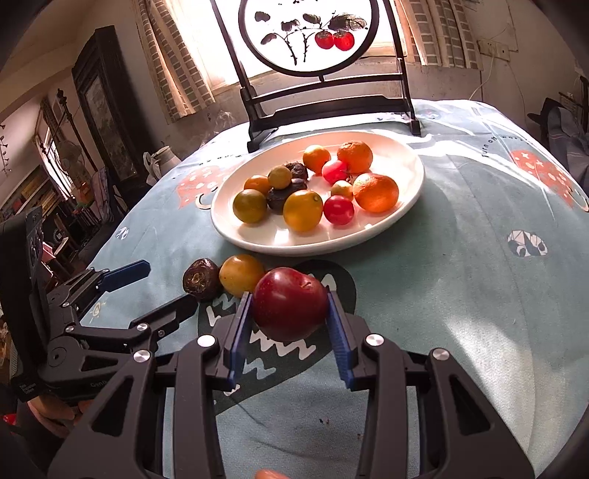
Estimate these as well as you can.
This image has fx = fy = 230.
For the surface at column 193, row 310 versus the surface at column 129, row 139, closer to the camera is the surface at column 193, row 310.
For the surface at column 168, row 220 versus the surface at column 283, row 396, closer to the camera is the surface at column 283, row 396.
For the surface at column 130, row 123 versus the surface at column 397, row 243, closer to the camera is the surface at column 397, row 243.
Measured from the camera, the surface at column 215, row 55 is 844 mm away.
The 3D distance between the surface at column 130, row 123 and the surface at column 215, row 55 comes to 768 mm.
